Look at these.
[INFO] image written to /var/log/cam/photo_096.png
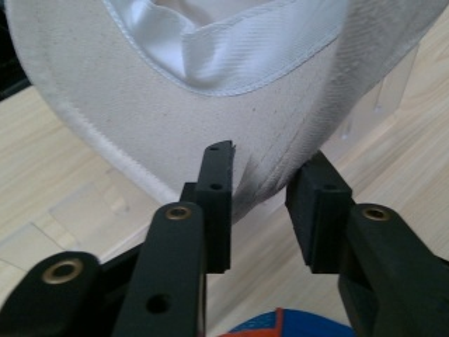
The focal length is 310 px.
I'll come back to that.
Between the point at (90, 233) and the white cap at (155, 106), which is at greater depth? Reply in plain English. The point at (90, 233) is further away.
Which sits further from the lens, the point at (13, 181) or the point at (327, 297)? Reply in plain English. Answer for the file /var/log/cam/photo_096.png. I'd go with the point at (13, 181).
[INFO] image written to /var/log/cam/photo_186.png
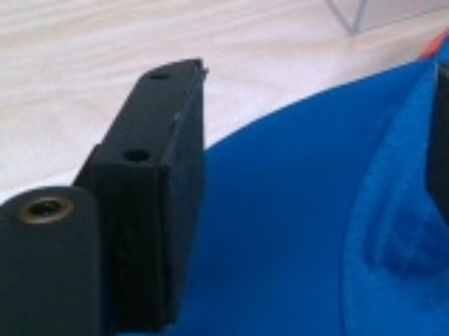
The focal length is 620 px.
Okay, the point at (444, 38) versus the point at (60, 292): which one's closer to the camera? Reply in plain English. The point at (60, 292), by the look of it.
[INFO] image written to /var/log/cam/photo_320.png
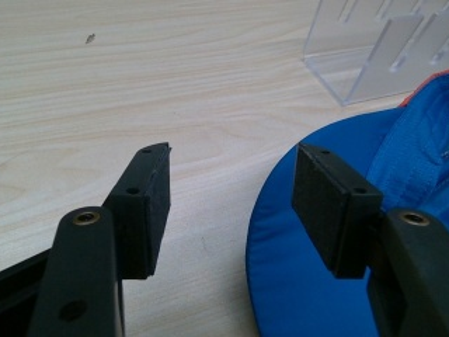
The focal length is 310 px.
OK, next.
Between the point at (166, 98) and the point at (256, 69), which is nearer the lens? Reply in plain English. That would be the point at (166, 98).
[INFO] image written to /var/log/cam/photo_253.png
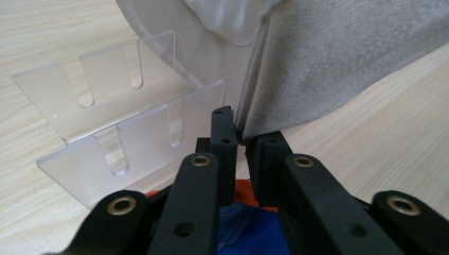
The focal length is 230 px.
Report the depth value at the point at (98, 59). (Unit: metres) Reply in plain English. About 0.152 meters from the camera.
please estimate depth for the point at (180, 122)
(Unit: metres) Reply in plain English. Its depth is about 0.147 meters.
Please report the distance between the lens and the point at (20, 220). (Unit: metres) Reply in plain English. Approximately 0.146 meters.
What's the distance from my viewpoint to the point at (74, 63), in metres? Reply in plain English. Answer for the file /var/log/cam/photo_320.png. Maybe 0.232 meters.
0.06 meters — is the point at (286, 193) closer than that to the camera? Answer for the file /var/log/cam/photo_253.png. No.
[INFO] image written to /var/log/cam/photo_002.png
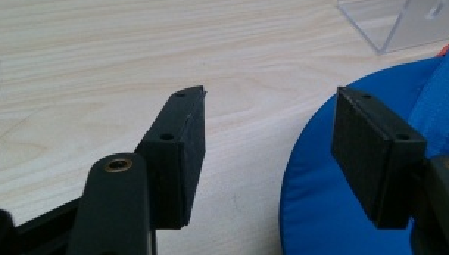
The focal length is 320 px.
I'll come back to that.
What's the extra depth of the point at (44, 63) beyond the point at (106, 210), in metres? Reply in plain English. Something like 0.147 meters.
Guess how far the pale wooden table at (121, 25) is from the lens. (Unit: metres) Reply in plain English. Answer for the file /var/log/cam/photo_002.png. Approximately 0.233 meters.
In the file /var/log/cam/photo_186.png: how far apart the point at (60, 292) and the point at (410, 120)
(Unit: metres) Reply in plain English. It's about 0.122 meters.
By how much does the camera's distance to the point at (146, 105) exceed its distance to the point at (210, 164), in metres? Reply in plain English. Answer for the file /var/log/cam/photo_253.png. 0.130 meters behind.
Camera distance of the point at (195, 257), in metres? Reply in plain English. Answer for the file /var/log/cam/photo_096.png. 0.060 meters.
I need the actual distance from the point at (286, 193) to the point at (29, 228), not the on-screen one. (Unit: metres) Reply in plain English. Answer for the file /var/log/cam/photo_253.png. roughly 0.163 meters
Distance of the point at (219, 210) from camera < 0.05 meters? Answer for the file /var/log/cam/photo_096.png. No.
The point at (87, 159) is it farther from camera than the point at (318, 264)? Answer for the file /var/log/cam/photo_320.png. Yes.
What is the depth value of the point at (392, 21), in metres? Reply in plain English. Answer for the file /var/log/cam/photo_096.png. 0.065 meters, roughly.
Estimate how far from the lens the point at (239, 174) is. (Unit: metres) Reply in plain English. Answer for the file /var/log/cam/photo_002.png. Estimated at 0.167 meters.
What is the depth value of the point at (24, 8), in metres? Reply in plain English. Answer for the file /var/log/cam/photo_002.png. Its depth is about 0.242 meters.
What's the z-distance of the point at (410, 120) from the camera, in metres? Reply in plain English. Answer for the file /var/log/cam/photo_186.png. It's about 0.163 meters away.
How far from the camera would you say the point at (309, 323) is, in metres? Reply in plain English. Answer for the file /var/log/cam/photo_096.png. 0.148 meters, roughly.
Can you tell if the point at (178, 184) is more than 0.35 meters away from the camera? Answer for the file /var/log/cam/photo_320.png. No.
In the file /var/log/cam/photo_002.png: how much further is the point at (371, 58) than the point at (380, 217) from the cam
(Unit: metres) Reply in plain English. Approximately 0.142 meters.
